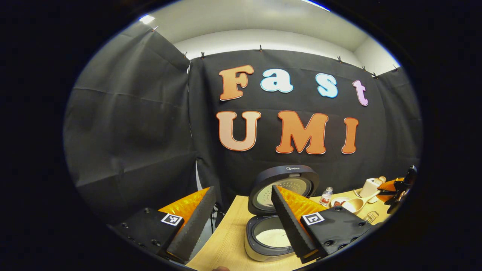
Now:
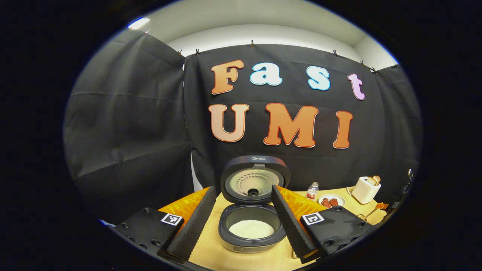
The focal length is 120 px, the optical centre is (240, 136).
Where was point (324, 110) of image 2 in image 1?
[333, 117]
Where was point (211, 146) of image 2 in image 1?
[217, 156]
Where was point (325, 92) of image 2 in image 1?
[333, 99]
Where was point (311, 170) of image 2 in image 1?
[322, 176]
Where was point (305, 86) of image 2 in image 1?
[315, 93]
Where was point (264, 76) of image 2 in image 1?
[275, 82]
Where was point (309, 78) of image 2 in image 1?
[319, 85]
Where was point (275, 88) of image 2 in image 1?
[286, 95]
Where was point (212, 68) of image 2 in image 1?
[220, 73]
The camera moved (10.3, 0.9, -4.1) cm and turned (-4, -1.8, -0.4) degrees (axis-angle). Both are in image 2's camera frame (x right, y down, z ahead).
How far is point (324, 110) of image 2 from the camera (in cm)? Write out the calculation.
Match in image 1: (333, 117)
Lens distortion: too large to triangulate
Depth ≈ 68.5 cm
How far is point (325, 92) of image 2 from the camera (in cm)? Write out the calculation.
Match in image 1: (333, 99)
Lens distortion: too large to triangulate
Depth ≈ 66.5 cm
